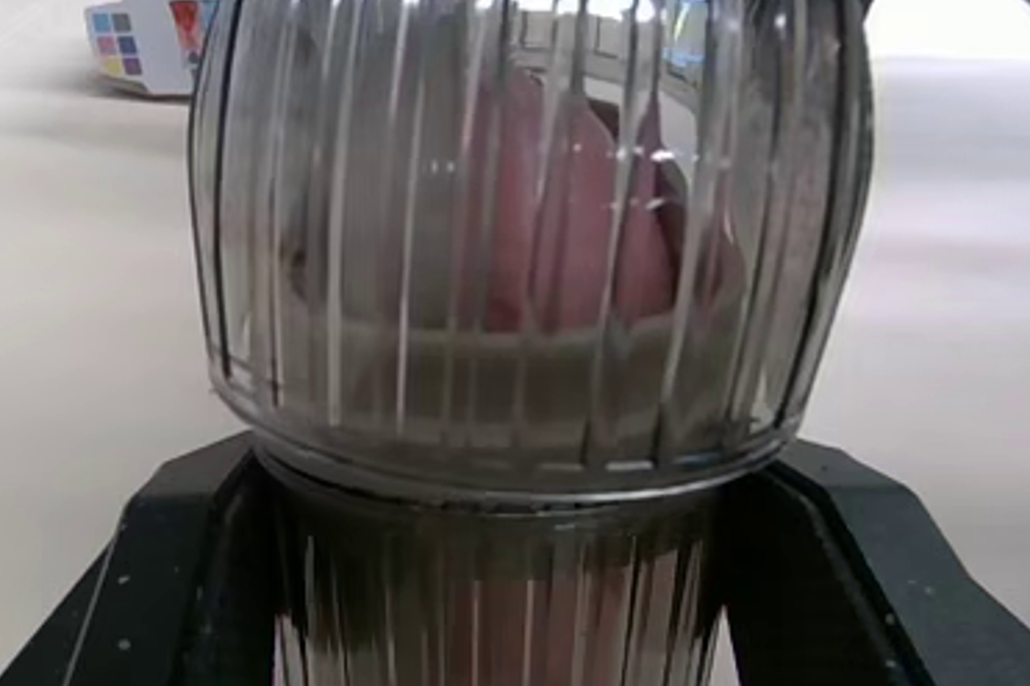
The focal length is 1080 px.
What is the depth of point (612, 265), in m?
0.069
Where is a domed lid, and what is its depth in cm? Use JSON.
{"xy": [528, 140], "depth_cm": 6.7}
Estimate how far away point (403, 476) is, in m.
0.075
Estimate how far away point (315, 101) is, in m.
0.071
